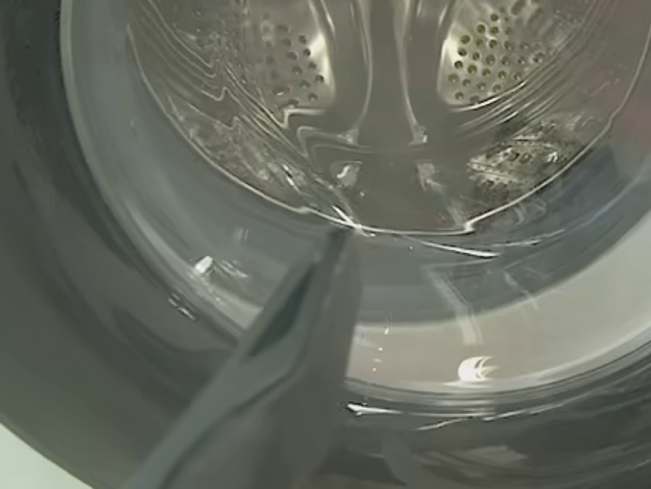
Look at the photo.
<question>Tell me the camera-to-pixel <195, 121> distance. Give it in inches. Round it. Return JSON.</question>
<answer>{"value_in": 14}</answer>
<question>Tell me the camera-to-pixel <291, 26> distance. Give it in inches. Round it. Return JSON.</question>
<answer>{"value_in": 13}</answer>
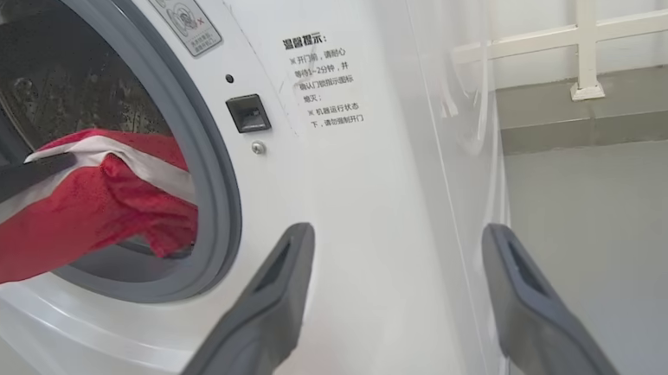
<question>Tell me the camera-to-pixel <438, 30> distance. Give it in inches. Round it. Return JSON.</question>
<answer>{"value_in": 10}</answer>
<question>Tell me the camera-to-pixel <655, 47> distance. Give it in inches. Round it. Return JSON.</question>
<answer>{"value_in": 32}</answer>
